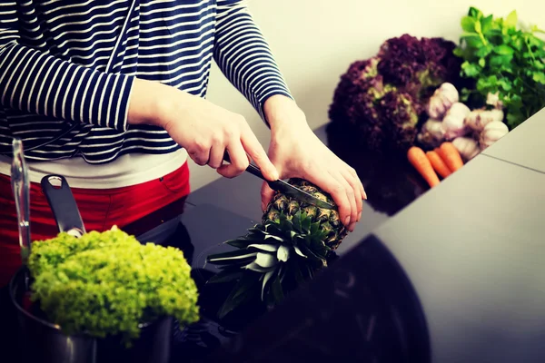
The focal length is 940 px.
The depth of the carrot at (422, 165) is 229 cm.
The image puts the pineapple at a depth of 131 cm.
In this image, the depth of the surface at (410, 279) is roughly 121 cm.
